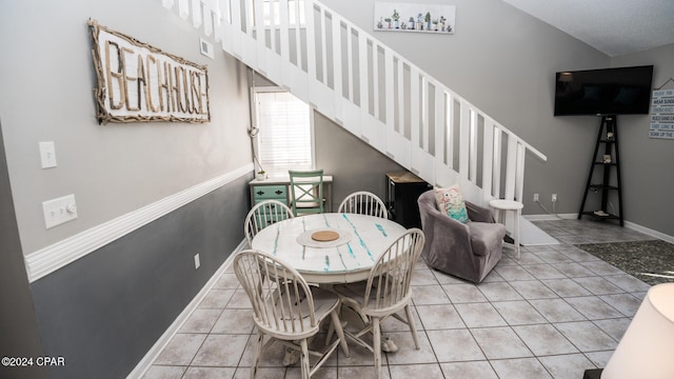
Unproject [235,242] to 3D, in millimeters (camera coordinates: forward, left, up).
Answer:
(3869, 1159, -606)

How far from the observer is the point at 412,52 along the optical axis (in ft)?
15.1

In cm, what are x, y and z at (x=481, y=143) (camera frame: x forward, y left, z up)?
(492, -210, 66)

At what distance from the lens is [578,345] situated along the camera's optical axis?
226 cm

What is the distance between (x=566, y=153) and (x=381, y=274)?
4407mm

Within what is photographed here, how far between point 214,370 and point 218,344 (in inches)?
10.0

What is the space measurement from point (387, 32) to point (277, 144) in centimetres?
213

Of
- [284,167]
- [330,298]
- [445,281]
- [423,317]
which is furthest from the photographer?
[284,167]

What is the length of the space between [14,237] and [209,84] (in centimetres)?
220

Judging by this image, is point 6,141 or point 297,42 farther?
point 297,42

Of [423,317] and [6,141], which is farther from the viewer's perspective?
[423,317]

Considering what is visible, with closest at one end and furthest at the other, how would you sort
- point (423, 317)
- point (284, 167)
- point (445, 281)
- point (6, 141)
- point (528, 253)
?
point (6, 141), point (423, 317), point (445, 281), point (528, 253), point (284, 167)

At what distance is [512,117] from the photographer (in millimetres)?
4809

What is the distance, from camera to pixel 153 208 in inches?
87.9

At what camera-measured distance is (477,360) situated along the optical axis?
214cm

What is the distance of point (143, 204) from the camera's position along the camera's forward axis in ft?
7.04

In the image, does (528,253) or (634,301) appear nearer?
(634,301)

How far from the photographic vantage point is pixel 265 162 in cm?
484

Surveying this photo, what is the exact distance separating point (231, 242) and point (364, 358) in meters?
2.12

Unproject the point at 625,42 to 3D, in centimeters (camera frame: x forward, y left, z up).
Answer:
(431, -366, 187)

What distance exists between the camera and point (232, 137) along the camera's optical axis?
153 inches

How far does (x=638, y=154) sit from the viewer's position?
4.41 m

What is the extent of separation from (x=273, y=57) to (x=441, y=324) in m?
3.05
